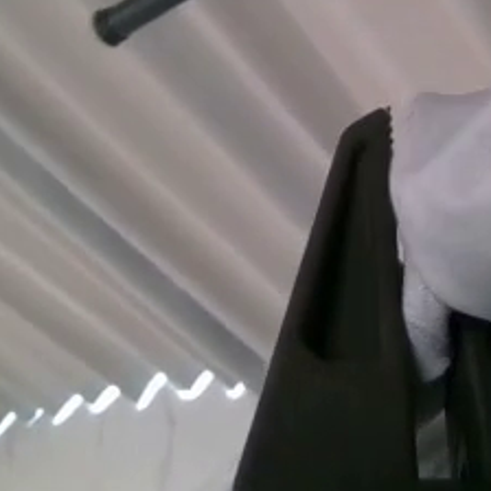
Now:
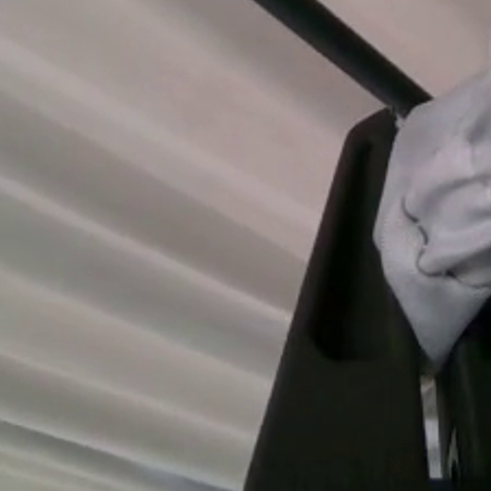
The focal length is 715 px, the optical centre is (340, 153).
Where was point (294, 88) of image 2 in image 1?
[488, 21]
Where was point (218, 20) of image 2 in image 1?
out of view
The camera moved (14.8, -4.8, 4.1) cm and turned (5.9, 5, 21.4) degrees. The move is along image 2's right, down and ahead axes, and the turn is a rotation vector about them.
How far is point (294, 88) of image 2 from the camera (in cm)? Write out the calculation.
Match in image 1: (488, 21)
Lens distortion: small
Without the rotation = (488, 21) rotated by (-5.9, -5, -21.4) degrees = (380, 63)
Parallax in x = 380 − 294 = 86 px
Pixels from centre = 380 − 340 = 40 px
Depth = (focal length × move right − pixels from centre × move ahead) ÷ parallax = (715 × 14.8 − 40 × 4.1) ÷ 86 = (10582 − 164) ÷ 86 = 10418 ÷ 86 = 121.1 cm
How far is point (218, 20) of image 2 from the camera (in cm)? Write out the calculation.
Match in image 1: out of view, so can't triangulate
Estimated depth ≈ 112.7 cm
